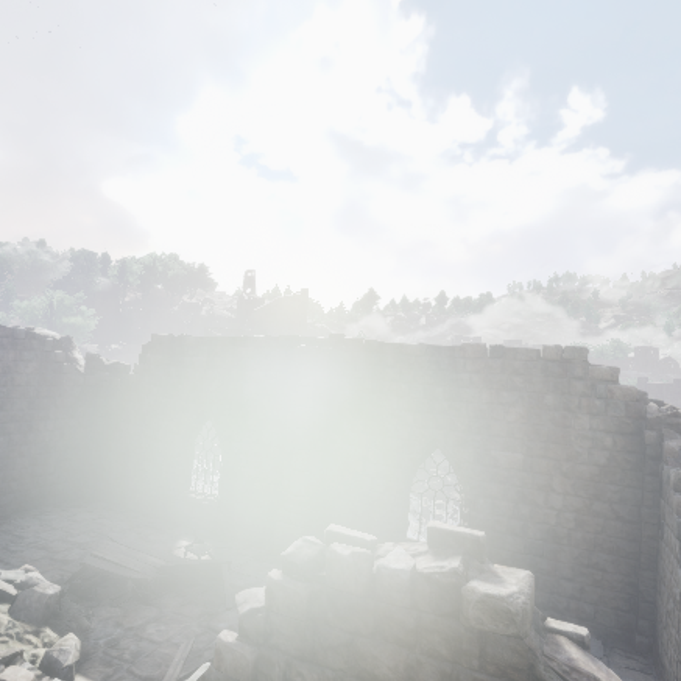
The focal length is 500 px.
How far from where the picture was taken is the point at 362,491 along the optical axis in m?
15.3

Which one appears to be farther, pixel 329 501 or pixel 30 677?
pixel 329 501

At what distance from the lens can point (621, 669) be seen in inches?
444

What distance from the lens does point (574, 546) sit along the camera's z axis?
1304cm

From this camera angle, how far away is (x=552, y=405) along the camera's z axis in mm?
13519

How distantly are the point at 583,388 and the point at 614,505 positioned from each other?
2.89 metres

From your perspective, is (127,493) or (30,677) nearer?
(30,677)

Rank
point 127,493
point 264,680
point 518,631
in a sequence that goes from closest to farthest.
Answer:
point 518,631 → point 264,680 → point 127,493

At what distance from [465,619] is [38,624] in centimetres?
918

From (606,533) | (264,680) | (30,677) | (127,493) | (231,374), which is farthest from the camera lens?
(127,493)

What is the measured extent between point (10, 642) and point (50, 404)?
1075cm

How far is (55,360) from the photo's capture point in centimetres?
1799

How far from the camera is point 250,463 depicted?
1692cm

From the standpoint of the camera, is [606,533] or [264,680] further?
[606,533]

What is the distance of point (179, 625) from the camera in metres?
10.9

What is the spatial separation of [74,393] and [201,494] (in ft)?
21.4

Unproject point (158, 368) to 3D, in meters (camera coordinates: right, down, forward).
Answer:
(-7.13, 1.14, 18.86)

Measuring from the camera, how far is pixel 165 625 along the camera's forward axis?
10.8 metres

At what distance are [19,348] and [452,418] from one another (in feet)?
48.5

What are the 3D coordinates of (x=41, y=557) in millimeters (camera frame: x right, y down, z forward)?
(-8642, 6270, 13778)

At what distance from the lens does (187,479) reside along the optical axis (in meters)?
18.2

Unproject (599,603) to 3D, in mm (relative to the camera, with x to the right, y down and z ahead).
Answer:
(6219, 6427, 12742)

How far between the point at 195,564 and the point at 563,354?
433 inches
